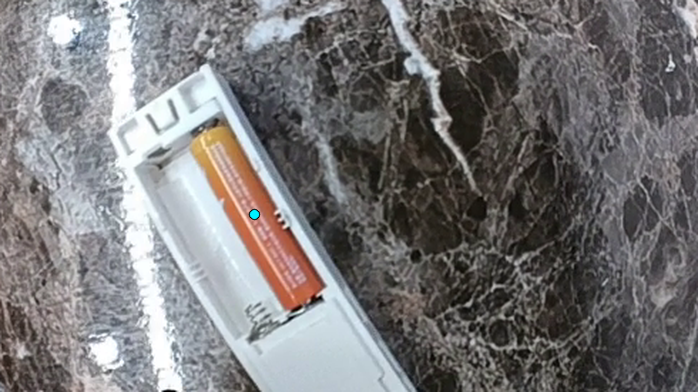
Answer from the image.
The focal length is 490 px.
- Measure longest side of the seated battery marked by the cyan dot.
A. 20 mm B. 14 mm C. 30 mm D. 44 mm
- D.
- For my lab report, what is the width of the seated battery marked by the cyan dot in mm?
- 11 mm
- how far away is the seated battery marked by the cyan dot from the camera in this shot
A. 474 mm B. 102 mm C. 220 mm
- B.
